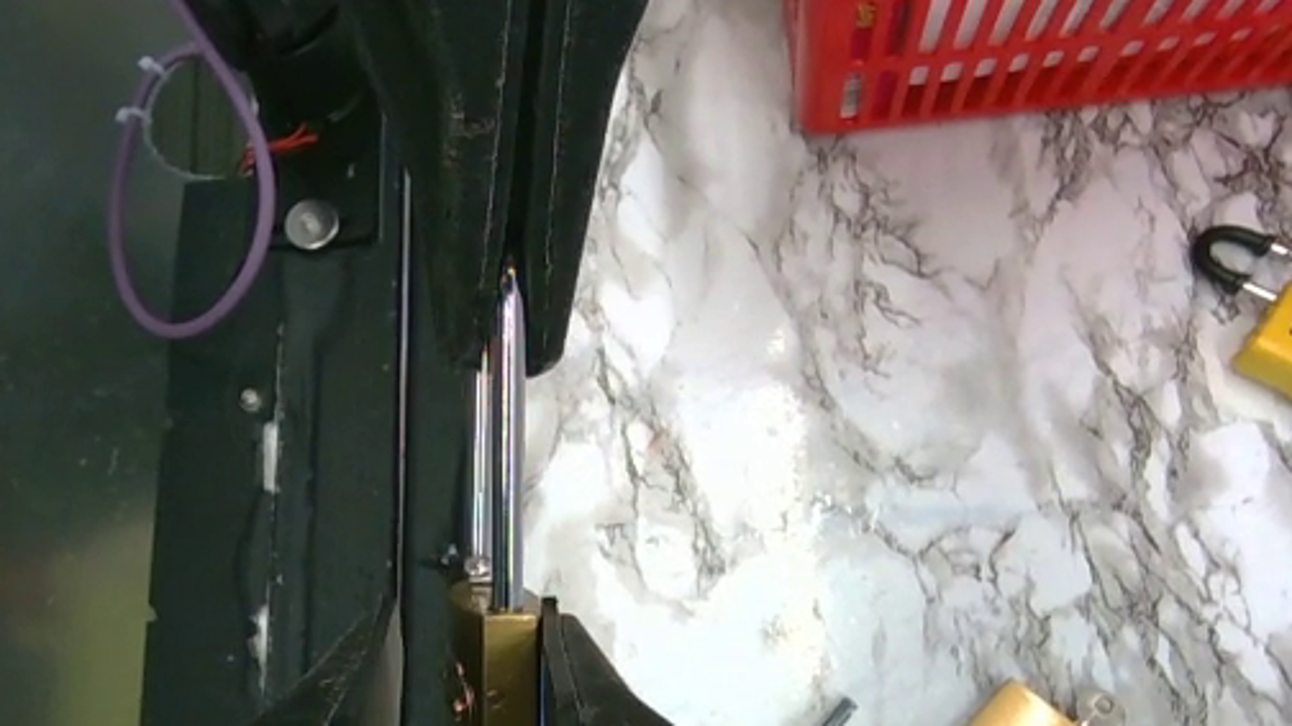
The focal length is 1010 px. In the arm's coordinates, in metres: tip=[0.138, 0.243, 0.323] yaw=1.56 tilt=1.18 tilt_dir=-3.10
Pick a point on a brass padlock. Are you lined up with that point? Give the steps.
Brass padlock: at (503, 704)
Spot straight below the gripper: (468, 641)
Error right in the picture ≈ 0.007 m
Error up in the picture ≈ -0.011 m
Picture right, in the arm's axes = (cos(yaw), sin(yaw)) = (cos(1.56), sin(1.56)) = (0.011, 1.000)
Picture up, in the arm's axes = (-sin(yaw), cos(yaw)) = (-1.000, 0.011)
Move = error right × picture right + error up × picture up = 0.007 × (0.011, 1.000) + (-0.011) × (-1.000, 0.011) = (0.011, 0.007) m
Target = tip + move = (0.138, 0.243) + (0.011, 0.007) = (0.149, 0.250) m
Length of the move = √(0.011² + 0.007²) = 0.013 m
Lined up (within 0.02 m)? 0.013 < 0.02, so yes
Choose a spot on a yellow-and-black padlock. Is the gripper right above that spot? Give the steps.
Yellow-and-black padlock: at (1285, 332)
Spot straight below the gripper: (468, 641)
Error right in the picture ≈ 0.304 m
Error up in the picture ≈ 0.169 m
Picture right, in the arm's axes = (cos(yaw), sin(yaw)) = (cos(1.56), sin(1.56)) = (0.011, 1.000)
Picture up, in the arm's axes = (-sin(yaw), cos(yaw)) = (-1.000, 0.011)
Move = error right × picture right + error up × picture up = 0.304 × (0.011, 1.000) + 0.169 × (-1.000, 0.011) = (-0.166, 0.306) m
Target = tip + move = (0.138, 0.243) + (-0.166, 0.306) = (-0.028, 0.549) m
Length of the move = √((-0.166)² + 0.306²) = 0.348 m
Lined up (within 0.02 m)? 0.348 ≥ 0.02, so no
